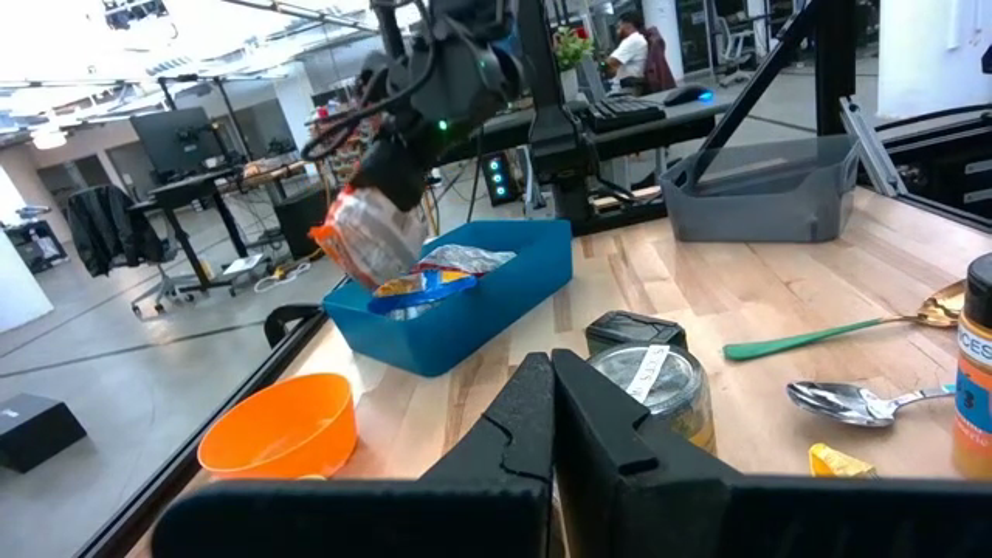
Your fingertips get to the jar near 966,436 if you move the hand 22 centimetres right, 10 centimetres down and 11 centimetres forward.
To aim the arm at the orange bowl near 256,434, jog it 22 centimetres left and 21 centimetres down.
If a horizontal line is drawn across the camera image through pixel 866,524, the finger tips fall above it.
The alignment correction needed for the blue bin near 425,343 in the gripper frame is 8 centimetres left and 16 centimetres down.
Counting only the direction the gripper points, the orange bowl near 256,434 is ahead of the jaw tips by 26 centimetres.
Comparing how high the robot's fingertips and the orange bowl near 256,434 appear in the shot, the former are higher.
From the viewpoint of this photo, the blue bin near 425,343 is 47 centimetres away.
